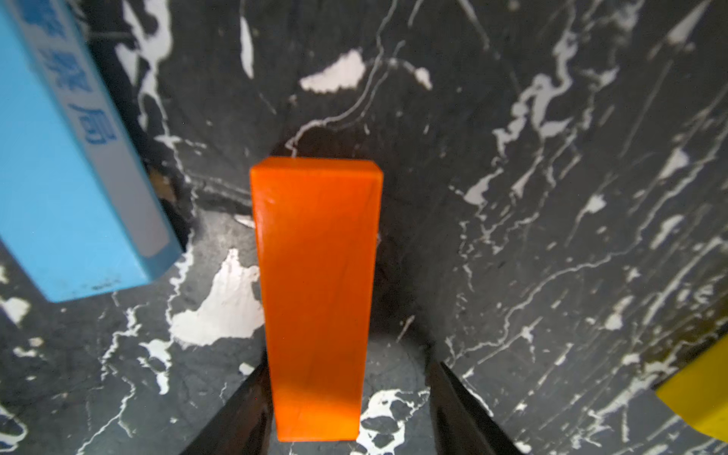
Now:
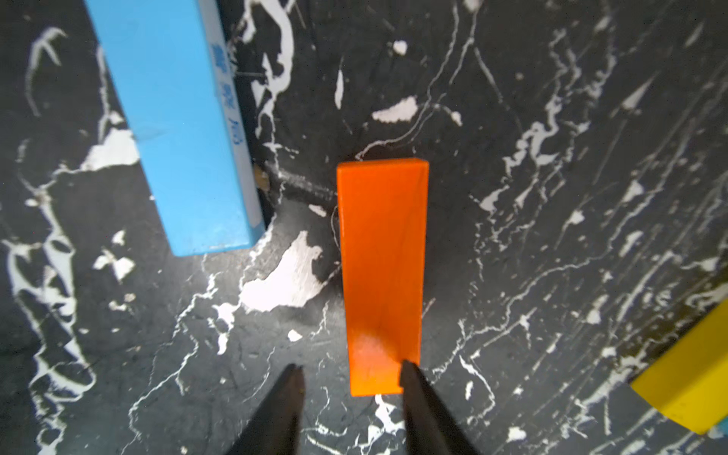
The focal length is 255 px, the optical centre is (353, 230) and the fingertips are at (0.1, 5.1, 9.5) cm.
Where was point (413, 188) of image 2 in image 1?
[358, 205]
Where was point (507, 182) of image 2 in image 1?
[500, 165]
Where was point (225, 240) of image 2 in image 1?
[112, 277]
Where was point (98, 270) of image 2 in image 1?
out of view
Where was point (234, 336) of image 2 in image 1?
[176, 375]
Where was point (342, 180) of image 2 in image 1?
[259, 190]
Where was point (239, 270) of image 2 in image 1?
[162, 301]
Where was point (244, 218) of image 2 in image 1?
[131, 248]
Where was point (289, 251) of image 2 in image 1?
[220, 274]
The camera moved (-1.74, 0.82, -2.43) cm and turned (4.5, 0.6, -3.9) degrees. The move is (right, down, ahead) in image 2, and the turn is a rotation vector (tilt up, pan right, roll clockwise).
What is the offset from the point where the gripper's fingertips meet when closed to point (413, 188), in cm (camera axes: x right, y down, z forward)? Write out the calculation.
Same point in image 1: (358, 205)
Lens distortion: small
With the camera's turn undone = (358, 205) rotated by (-4.5, -0.6, 3.9) degrees = (356, 225)
Shift in x = 356 − 413 = -57 px
Pixels from centre = 356 − 353 = 3 px
Depth = (focal length × move right − pixels from centre × move ahead) ÷ shift = (255 × (-1.74) − 3 × (-2.43)) ÷ (-57) = (-443.7 − (-7.29)) ÷ (-57) = -436.41 ÷ (-57) = 7.7 cm
Right of the camera = (x − centre x) × depth ÷ focal length = (413 − 353) × 7.7 ÷ 255 = 1.8 cm
Down from the camera = (y − centre y) × depth ÷ focal length = (188 − 230) × 7.7 ÷ 255 = -1.3 cm
Offset = (right, down, depth) − fingertips = (1.8, -1.3, 7.7) − (0.1, 5.1, 9.5) = (1.7, -6.4, -1.8) cm
Between the fingers? no
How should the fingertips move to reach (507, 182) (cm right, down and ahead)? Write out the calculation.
Same point in image 1: (500, 165)
Lens distortion: small
With the camera's turn undone = (500, 165) rotated by (-4.5, -0.6, 3.9) degrees = (498, 196)
Shift in y = 196 − 182 = 14 px
Pixels from centre = 196 − 230 = -34 px
Depth = (focal length × move down − pixels from centre × move ahead) ÷ shift = (255 × 0.82 − (-34) × (-2.43)) ÷ 14 = (209.1 − 82.62) ÷ 14 = 126.48 ÷ 14 = 9.0 cm
Right of the camera = (x − centre x) × depth ÷ focal length = (507 − 353) × 9.0 ÷ 255 = 5.4 cm
Down from the camera = (y − centre y) × depth ÷ focal length = (182 − 230) × 9.0 ÷ 255 = -1.7 cm
Offset = (right, down, depth) − fingertips = (5.4, -1.7, 9.0) − (0.1, 5.1, 9.5) = (5.3, -6.8, -0.5) cm
Between the fingers? no
